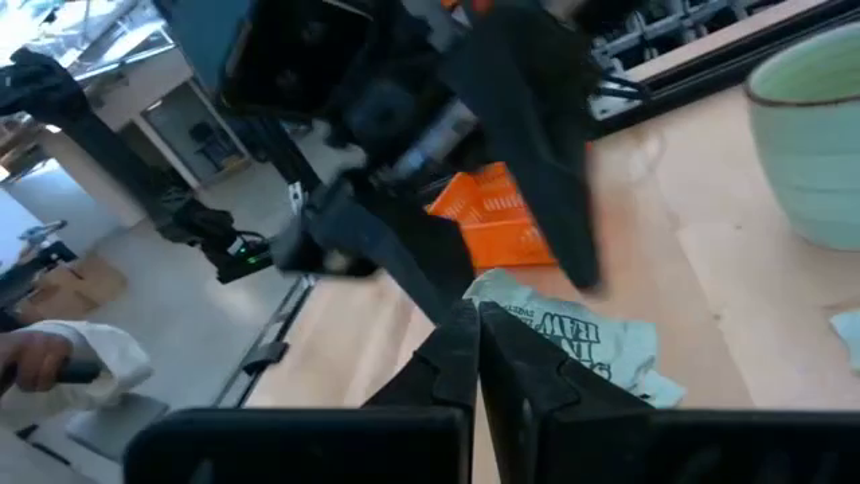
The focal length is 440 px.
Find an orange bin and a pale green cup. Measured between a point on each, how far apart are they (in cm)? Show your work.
Orange bin: at (479, 200), depth ≈ 48.7 cm
Pale green cup: at (804, 82), depth ≈ 25.2 cm
Difference in the image plane ≈ 17.2 cm
Depth difference = 48.7 − 25.2 = 23.5 cm
Distance = √(difference in the image plane² + depth difference²) = √(17.2² + 23.5²) = 29.1 cm
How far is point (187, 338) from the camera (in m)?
2.901
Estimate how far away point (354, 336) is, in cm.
43.4
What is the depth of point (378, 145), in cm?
16.5
